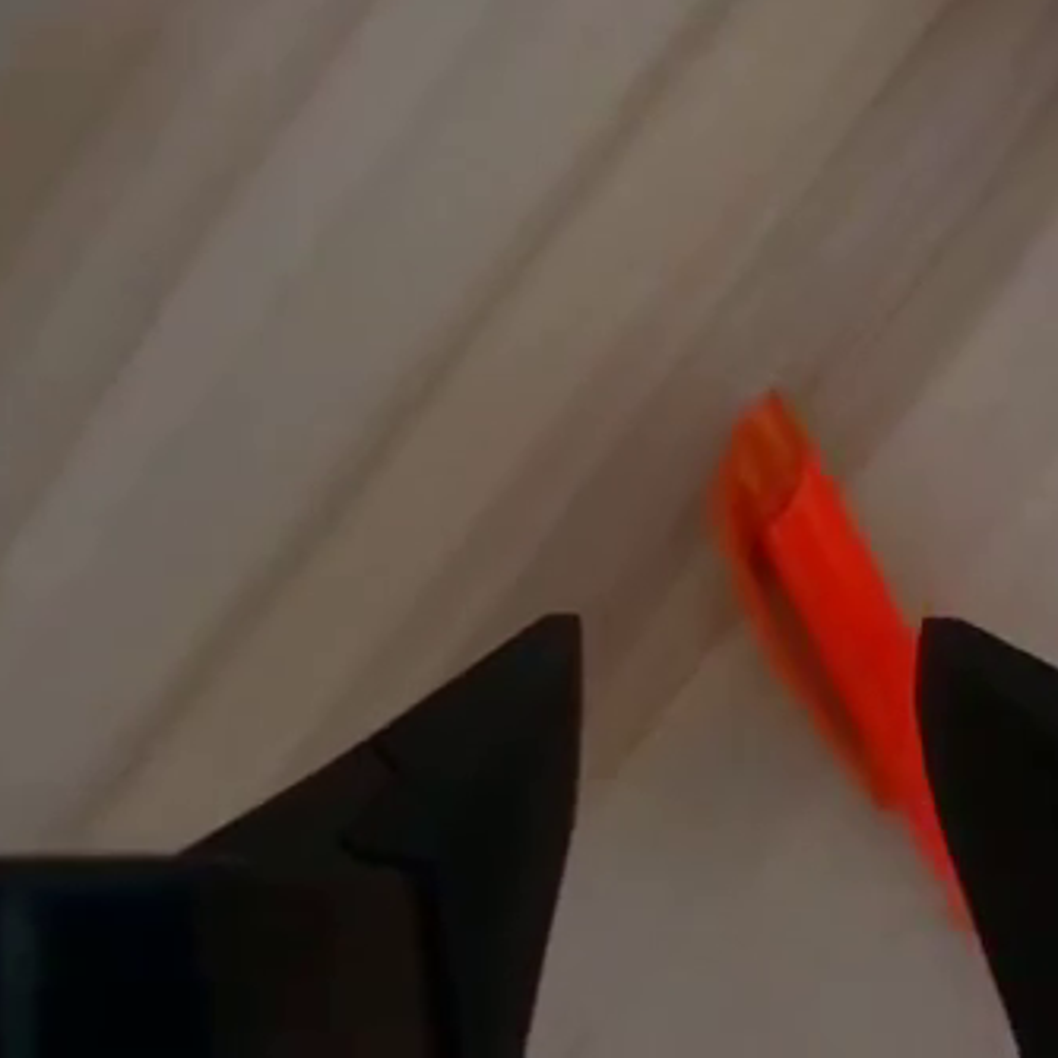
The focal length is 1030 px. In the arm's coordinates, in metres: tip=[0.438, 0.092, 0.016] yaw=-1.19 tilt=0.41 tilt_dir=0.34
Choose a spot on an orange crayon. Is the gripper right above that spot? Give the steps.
Orange crayon: pixel (834, 631)
Where the gripper would land: (752, 658)
Gap right in the image ≈ 0.009 m
Gap up in the image ≈ 0.004 m
Image right, in the arm's axes = (cos(yaw), sin(yaw)) = (cos(-1.19), sin(-1.19)) = (0.372, -0.928)
Image up, in the arm's axes = (-sin(yaw), cos(yaw)) = (0.928, 0.372)
Move = gap right × image right + gap up × image up = 0.009 × (0.372, -0.928) + 0.004 × (0.928, 0.372) = (0.007, -0.007) m
Target = tip + move = (0.438, 0.092) + (0.007, -0.007) = (0.445, 0.085) m
Length of the move = √(0.007² + (-0.007)²) = 0.010 m
Lined up (within 0.02 m)? 0.010 < 0.02, so yes
